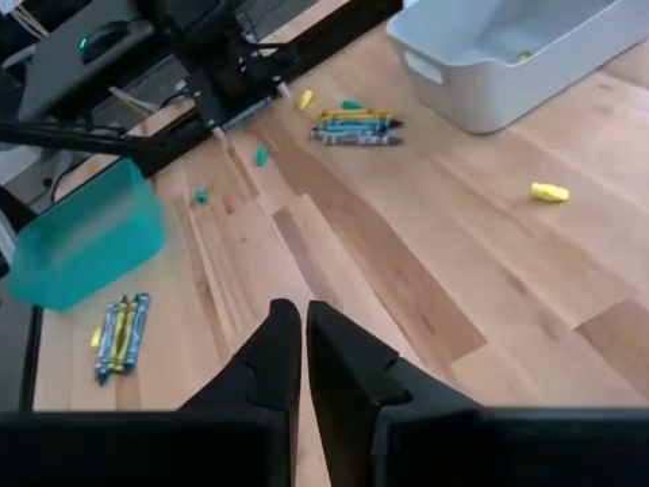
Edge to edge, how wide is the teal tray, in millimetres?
194 millimeters
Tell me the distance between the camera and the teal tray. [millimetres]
599 millimeters
